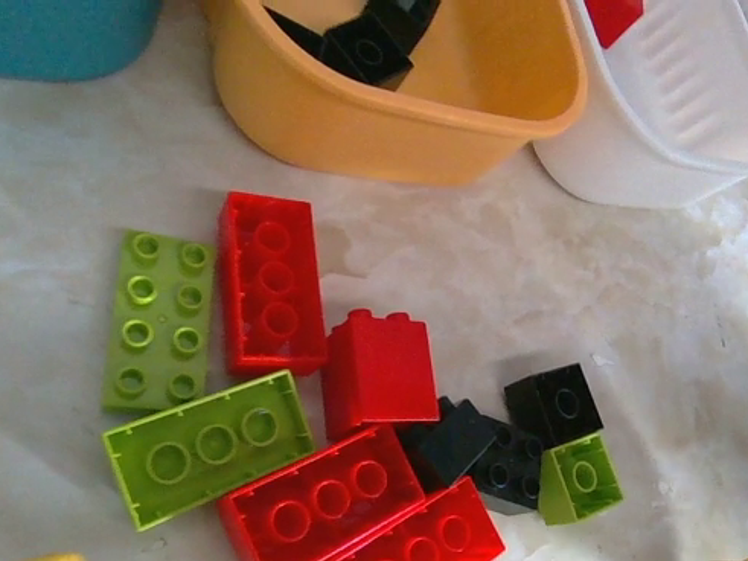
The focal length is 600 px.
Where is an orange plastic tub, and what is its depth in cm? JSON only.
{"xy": [495, 84], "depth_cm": 30.9}
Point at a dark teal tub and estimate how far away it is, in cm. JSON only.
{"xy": [22, 38], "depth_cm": 18.9}
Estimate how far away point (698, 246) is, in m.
0.390
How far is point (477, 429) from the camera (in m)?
0.224
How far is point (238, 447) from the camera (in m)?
0.200
